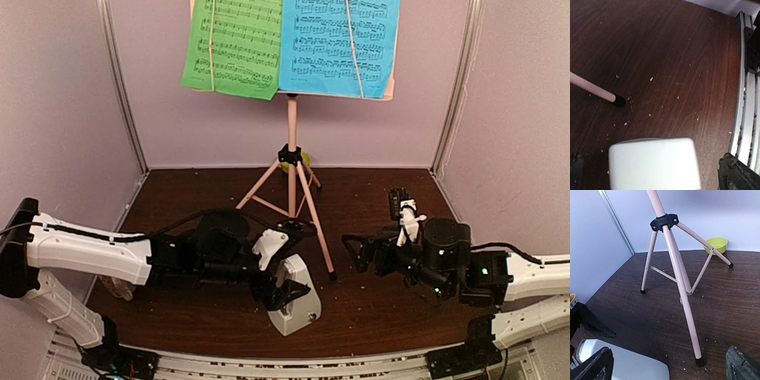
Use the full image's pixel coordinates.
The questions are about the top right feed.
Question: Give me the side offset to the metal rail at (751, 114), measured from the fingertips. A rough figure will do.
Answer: From here, 0.20m to the right.

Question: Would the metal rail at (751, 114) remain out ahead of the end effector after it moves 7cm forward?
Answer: Yes

